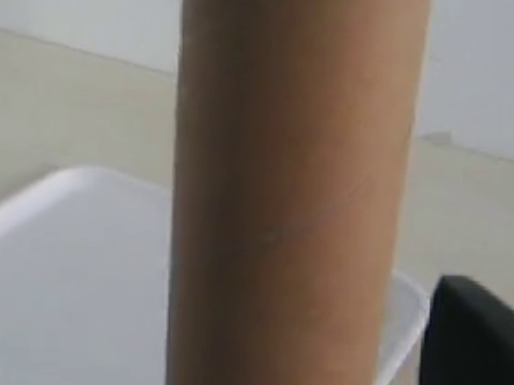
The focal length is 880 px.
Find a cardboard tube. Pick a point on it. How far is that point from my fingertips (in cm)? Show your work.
Where the fingertips would meet: at (195, 335), depth ≈ 12.0 cm
Cardboard tube: at (303, 29), depth ≈ 15.6 cm
Ahead = object depth − fingertip depth = 15.6 − 12.0 = 3.6 cm
Right of the fingertips ≈ 1.9 cm
Down from the fingertips ≈ -4.5 cm
Distance = √(ahead² + right² + down²) = √(3.6² + 1.9² + (-4.5)²) = 6.1 cm
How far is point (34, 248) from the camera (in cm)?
51.9
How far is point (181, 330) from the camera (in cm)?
19.6
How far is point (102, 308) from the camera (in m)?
0.467
